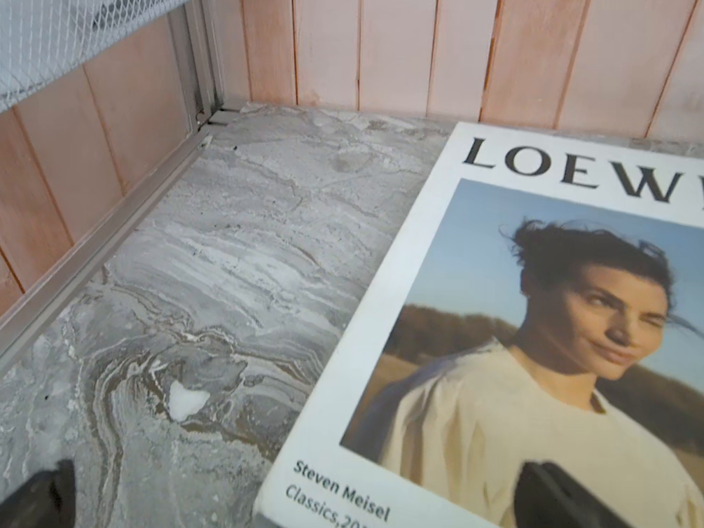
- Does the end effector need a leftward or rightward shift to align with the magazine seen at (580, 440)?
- right
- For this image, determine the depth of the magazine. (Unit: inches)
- 6.2 inches
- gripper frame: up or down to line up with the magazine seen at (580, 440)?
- down
